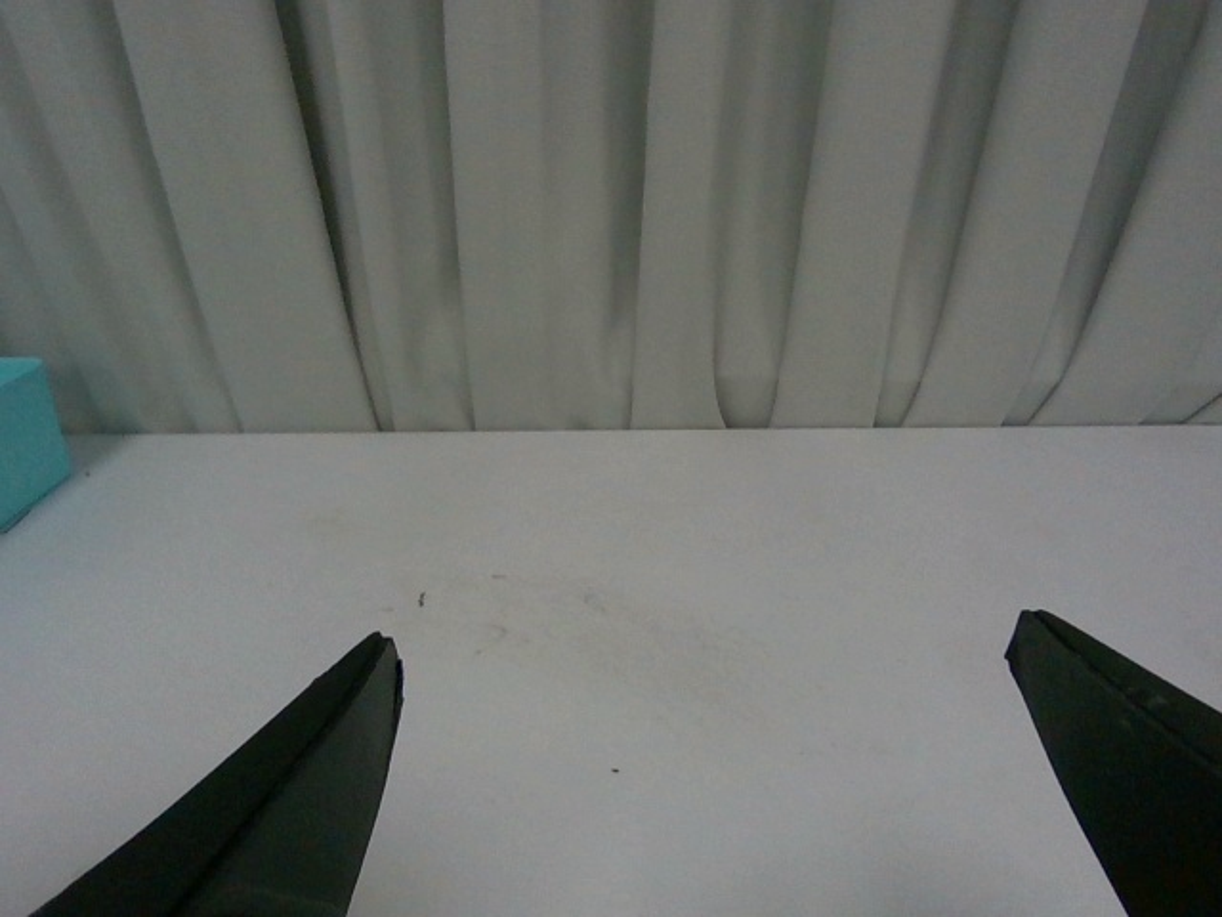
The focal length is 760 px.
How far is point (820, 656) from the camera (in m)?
0.46
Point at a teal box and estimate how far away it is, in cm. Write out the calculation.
Pixel: (35, 463)
Opposite edges: (35, 360), (35, 501)
Apparent size = 501 - 360 = 141 px
Physical size ≈ 11.2 cm
Depth = focal length · physical size / apparent size = 760 · 11.2 / 141 = 60.4 cm
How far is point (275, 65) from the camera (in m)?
0.47
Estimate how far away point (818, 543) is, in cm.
57.5
